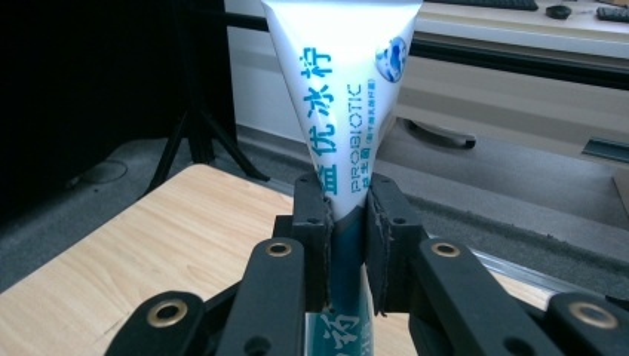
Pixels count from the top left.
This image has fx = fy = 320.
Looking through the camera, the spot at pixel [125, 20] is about 1.25 m away.
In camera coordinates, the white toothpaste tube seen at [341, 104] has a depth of 0.08 m.
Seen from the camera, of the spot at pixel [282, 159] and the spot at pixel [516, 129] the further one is the spot at pixel [282, 159].
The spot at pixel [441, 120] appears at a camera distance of 1.31 m.
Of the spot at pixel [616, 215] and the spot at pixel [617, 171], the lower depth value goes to the spot at pixel [616, 215].
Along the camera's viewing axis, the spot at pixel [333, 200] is 0.09 m out.
